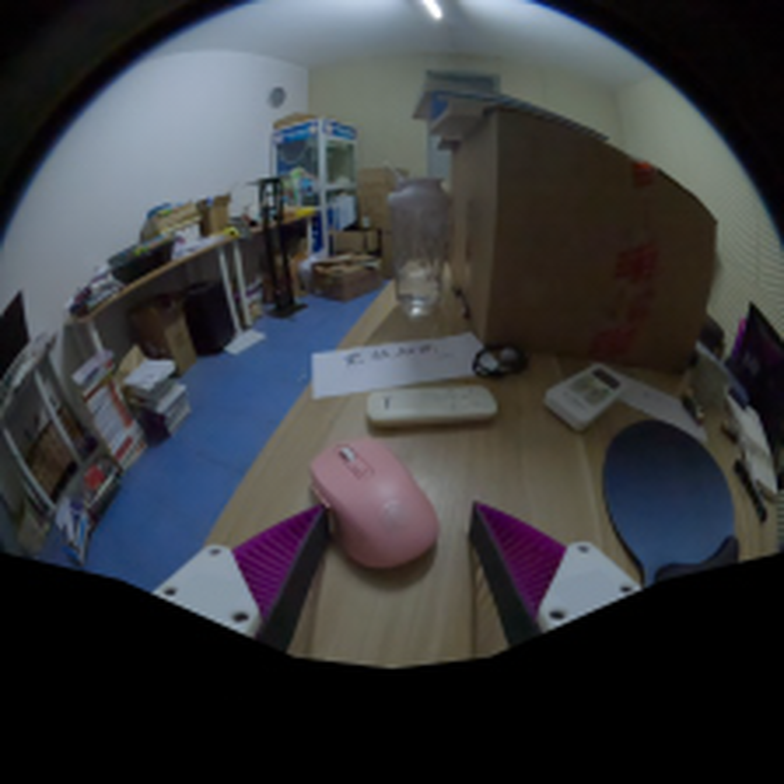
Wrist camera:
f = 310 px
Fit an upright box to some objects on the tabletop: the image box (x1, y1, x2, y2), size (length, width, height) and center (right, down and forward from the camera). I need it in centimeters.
- pink computer mouse: [312, 438, 438, 567]; [8.8, 5.9, 3.9]; [-1.3, 7.4, 19.0] cm

